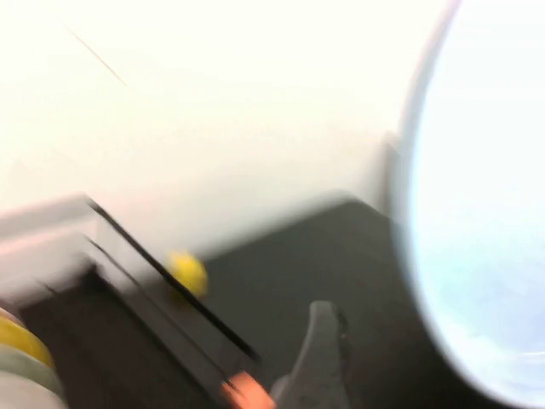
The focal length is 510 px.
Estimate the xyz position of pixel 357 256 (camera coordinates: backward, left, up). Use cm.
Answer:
(-96.8, -16.5, -8.6)

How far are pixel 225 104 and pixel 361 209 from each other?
50.2 centimetres

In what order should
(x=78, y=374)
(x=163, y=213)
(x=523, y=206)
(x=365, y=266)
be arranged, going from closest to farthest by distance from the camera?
(x=523, y=206)
(x=78, y=374)
(x=163, y=213)
(x=365, y=266)

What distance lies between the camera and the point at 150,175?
71.5 cm

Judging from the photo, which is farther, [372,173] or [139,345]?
[372,173]

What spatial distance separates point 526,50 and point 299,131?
0.736 meters

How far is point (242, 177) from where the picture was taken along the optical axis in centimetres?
86.1

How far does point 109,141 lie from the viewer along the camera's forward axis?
25.19 inches

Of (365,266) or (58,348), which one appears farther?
(365,266)

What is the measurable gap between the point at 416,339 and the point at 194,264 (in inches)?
14.30

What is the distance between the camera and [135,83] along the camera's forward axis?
62.2 cm

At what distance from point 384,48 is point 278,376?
2.059 ft

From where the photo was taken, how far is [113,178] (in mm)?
674

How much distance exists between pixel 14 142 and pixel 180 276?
0.977 ft

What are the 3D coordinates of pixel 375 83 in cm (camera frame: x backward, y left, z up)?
(-100.6, -20.7, 25.1)

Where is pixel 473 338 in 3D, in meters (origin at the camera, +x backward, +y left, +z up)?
(-0.202, -0.079, -0.050)

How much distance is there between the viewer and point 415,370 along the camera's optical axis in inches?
29.37

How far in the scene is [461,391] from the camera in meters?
0.730

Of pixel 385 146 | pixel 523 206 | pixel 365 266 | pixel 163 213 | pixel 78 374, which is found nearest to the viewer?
pixel 523 206

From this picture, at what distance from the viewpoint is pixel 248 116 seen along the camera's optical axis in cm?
79.3

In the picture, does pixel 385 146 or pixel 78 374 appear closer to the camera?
pixel 78 374

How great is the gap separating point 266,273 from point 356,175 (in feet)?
1.300

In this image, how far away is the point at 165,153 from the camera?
71.4 cm
